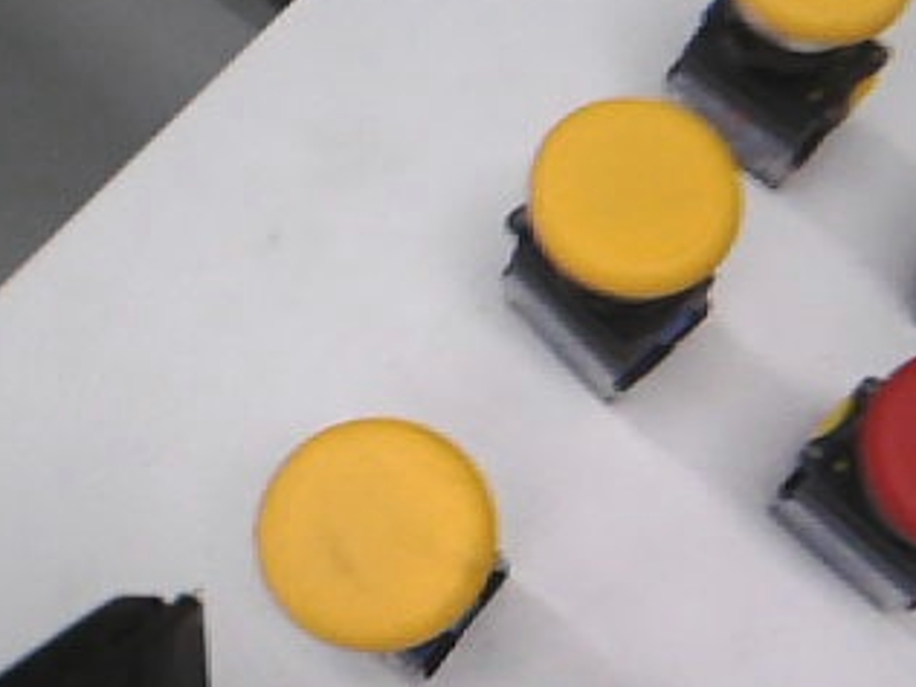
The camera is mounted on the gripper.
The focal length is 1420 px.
> Let's figure out how wide the yellow button at [381, 529] is. Answer in inches. Answer in a sentence.
For the yellow button at [381, 529], the width is 1.5 inches.
> Guess how far the yellow button at [381, 529] is from the lens. Answer in inches. Answer in a sentence.
The camera sees the yellow button at [381, 529] at a depth of 9.0 inches.
